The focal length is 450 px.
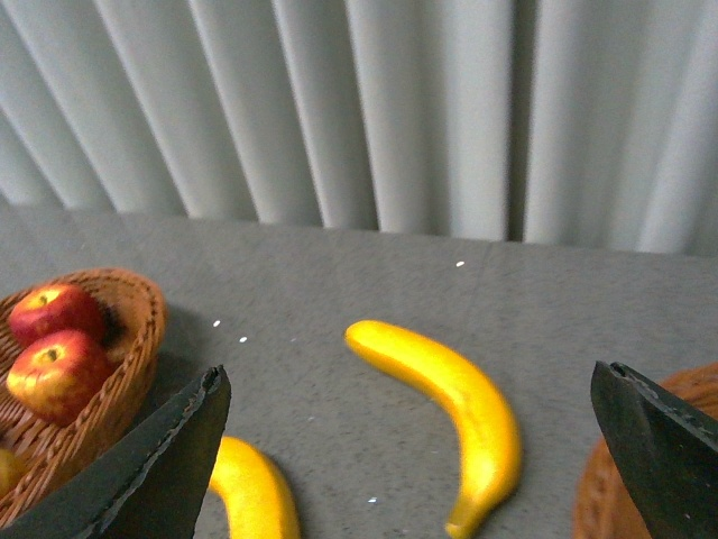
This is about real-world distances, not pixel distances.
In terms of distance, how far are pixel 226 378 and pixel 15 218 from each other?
1.024 meters

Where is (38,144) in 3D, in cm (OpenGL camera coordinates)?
(-52.8, 21.5, -72.7)

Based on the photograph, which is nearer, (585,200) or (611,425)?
(611,425)

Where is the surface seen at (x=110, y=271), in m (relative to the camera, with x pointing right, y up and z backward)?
(-0.266, 0.004, -0.473)

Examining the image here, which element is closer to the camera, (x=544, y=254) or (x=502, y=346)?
(x=502, y=346)

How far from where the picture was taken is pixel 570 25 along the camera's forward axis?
1.215 feet

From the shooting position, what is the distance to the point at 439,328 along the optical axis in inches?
16.44

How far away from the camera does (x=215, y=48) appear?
0.500m

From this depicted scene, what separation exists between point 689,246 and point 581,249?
10.1 cm

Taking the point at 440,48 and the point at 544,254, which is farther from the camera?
the point at 544,254

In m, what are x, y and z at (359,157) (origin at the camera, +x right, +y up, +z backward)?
(0.000, 0.146, -0.557)

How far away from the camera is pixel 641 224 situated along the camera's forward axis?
18.22 inches

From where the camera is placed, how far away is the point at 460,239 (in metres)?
0.540

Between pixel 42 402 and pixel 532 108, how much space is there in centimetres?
50.2

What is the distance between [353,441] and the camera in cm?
33.3

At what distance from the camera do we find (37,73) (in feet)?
2.102

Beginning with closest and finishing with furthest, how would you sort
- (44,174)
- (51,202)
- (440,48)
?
1. (440,48)
2. (44,174)
3. (51,202)

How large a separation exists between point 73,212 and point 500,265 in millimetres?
778

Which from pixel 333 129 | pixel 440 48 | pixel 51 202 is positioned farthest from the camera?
pixel 51 202

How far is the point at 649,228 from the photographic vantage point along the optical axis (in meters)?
0.456

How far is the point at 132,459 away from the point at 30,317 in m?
0.436

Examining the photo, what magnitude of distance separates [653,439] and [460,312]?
0.353m

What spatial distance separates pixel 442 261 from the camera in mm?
507
